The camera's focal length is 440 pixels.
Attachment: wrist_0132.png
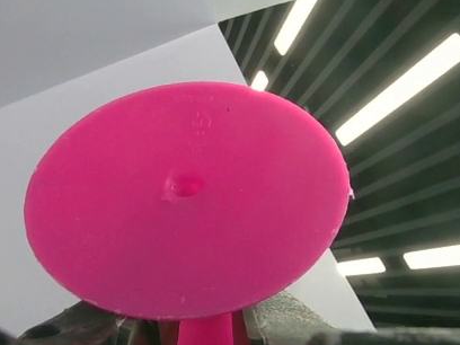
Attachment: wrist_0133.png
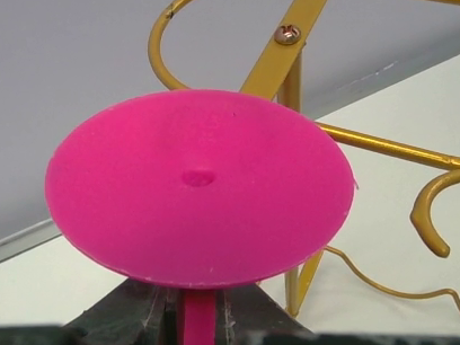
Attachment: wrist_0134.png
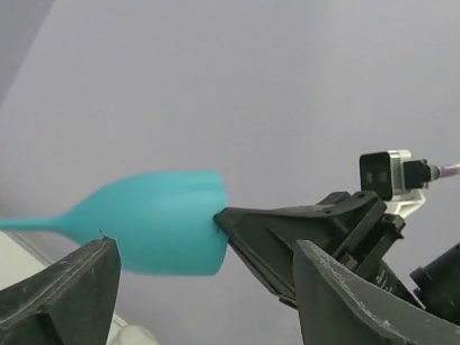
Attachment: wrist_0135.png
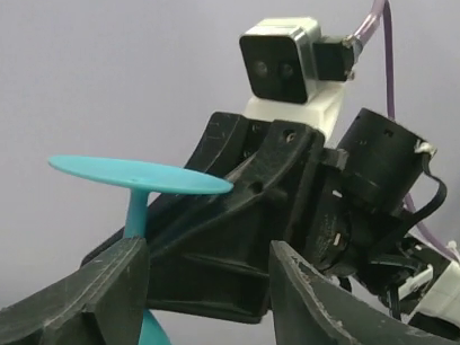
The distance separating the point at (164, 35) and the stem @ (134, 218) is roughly 1.9 ft.
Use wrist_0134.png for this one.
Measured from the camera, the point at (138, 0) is 2.5 ft away.
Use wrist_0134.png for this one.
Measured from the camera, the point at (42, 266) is 2.6 ft away.
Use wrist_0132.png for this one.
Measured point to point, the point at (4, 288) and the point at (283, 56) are 9.7 ft apart.
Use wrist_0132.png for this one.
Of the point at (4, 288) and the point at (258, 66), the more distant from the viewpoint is the point at (258, 66).
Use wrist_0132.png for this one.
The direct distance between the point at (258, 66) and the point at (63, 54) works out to 10.1 ft.
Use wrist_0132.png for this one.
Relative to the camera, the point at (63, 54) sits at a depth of 2.8 ft.
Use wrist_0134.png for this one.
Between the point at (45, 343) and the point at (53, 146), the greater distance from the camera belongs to the point at (53, 146).
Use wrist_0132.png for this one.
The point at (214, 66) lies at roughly 3.4 ft from the camera.
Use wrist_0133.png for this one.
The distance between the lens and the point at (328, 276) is 1.5 ft.
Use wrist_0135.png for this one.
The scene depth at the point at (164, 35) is 2.3 ft.
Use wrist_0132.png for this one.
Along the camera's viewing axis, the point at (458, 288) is 8.8 ft out.
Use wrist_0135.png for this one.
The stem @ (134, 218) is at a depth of 0.6 ft.
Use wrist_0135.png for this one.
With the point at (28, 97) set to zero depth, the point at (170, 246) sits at -1.8 ft.
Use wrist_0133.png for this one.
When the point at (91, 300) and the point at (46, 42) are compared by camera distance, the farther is the point at (91, 300).
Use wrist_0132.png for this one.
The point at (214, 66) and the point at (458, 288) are 7.8 ft apart.
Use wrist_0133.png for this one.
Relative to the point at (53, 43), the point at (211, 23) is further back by 0.2 ft.
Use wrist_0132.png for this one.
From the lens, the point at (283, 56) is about 11.2 ft away.
